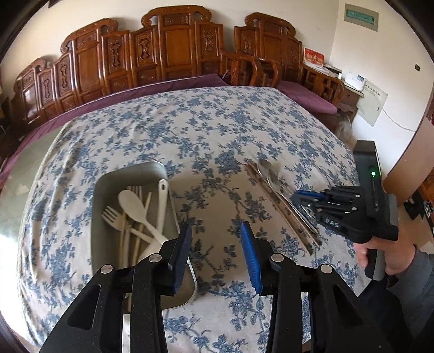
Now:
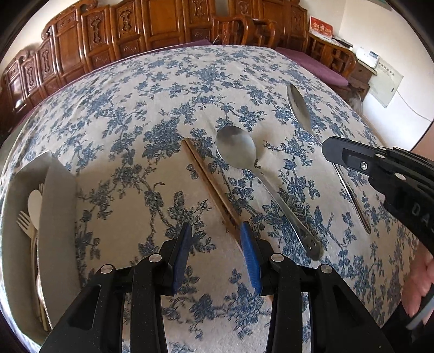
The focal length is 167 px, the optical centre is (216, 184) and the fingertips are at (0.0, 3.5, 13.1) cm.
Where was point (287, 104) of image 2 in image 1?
[293, 141]
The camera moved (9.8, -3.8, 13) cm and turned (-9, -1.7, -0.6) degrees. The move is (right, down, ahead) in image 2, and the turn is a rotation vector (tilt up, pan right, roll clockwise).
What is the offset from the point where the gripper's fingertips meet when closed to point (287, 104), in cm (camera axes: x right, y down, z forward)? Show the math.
Same point in image 1: (293, 141)
Lens distortion: too large to triangulate
Depth by eye ≈ 23.9 cm
Right of the camera ≈ 11.8 cm
Down from the camera ≈ -13.4 cm
Offset = (right, down, depth) − fingertips = (11.8, -13.4, 23.9) − (0.0, 3.5, 13.1) = (11.8, -16.9, 10.8) cm
Would closing now pinch that exact spot? no
